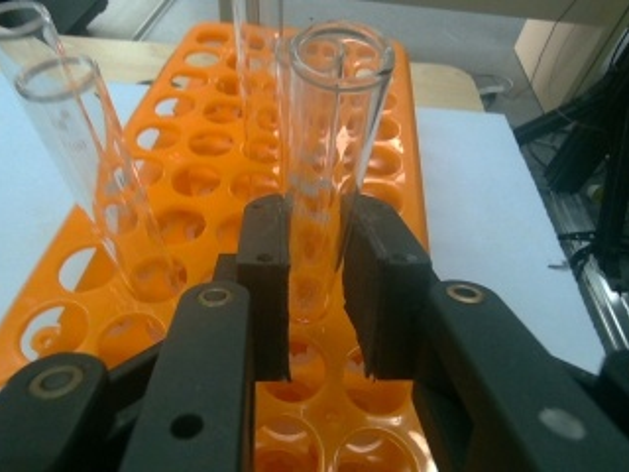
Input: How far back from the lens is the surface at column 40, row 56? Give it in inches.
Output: 3.4 inches
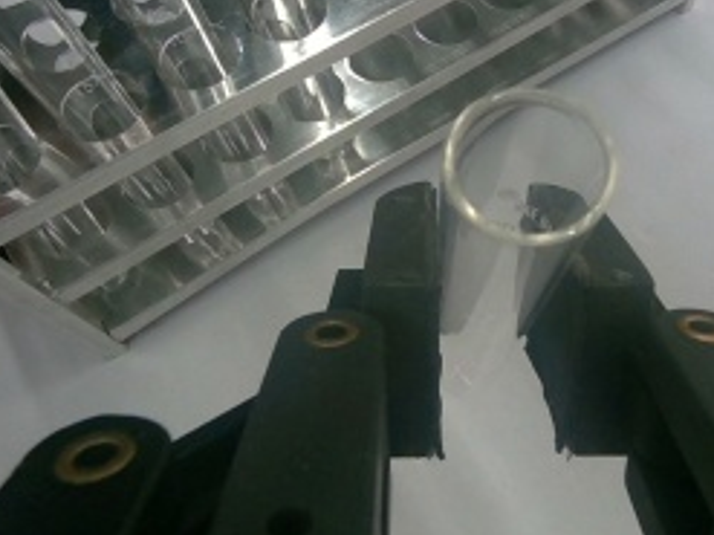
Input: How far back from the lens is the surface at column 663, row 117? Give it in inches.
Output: 8.2 inches
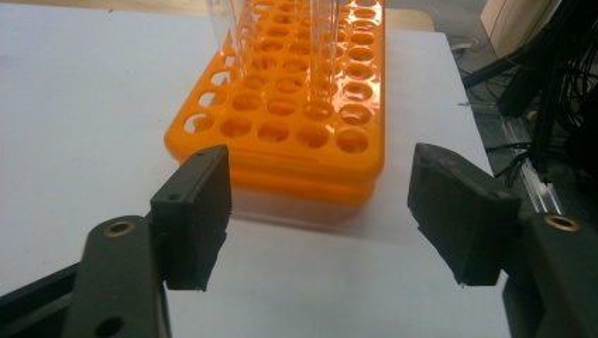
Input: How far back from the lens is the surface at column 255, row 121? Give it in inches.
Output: 7.1 inches
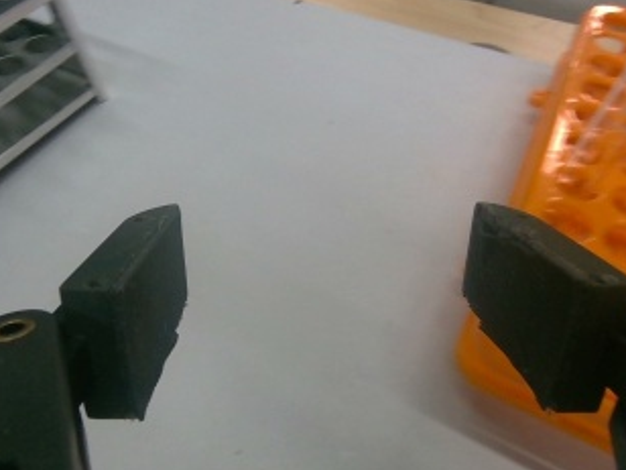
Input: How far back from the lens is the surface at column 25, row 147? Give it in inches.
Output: 9.6 inches
